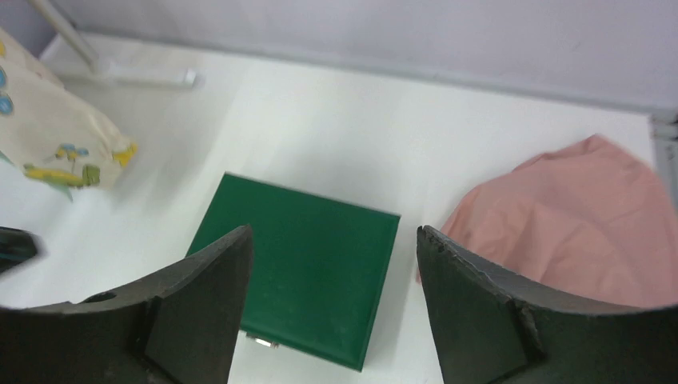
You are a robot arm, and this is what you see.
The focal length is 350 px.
**Depth estimate for the spot at pixel [251, 61], please. (Unit: centimetres) Return JSON.**
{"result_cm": 63.8}

**How far from the camera would you say the spot at pixel [60, 320] is? (Unit: centimetres) Return JSON.**
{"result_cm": 4.6}

**I'm wondering how far the spot at pixel [251, 61] is from the spot at pixel [640, 353]. (Unit: centimetres) Return JSON.**
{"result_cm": 68.0}

**which is nearer, the spot at pixel [261, 261] or the spot at pixel [640, 353]
Return JSON.**
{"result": "spot at pixel [640, 353]"}

**Checking: how far is the spot at pixel [461, 24] from my camera right now? (Unit: centimetres) Return JSON.**
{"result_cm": 51.2}

**What depth would a depth sensor at the camera report for the spot at pixel [440, 218]? (Unit: centimetres) Return JSON.**
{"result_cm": 48.3}

